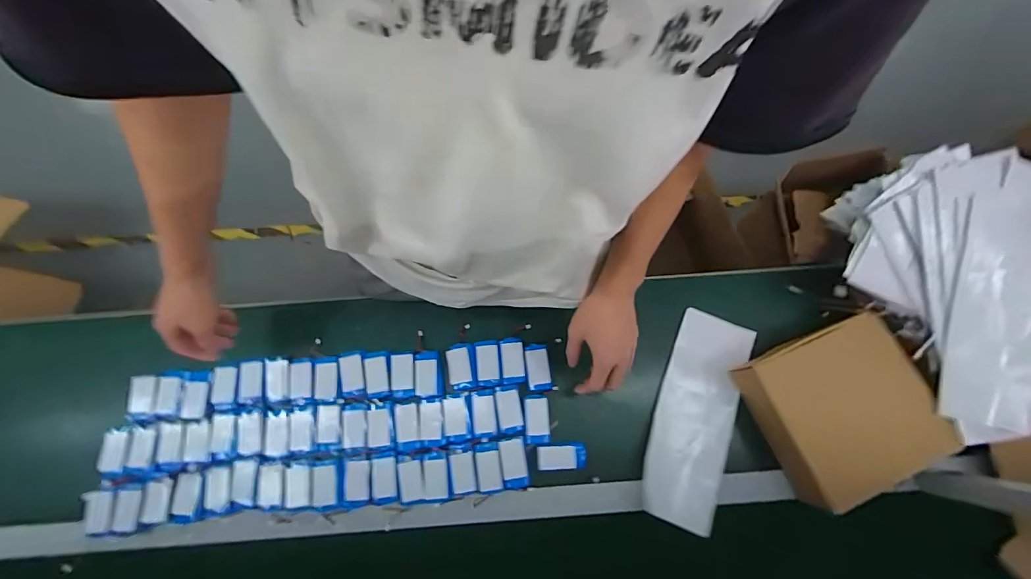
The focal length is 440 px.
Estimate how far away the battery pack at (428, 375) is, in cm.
64.7
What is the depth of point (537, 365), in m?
0.65
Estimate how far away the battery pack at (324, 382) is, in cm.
64.3
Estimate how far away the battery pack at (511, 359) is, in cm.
65.1
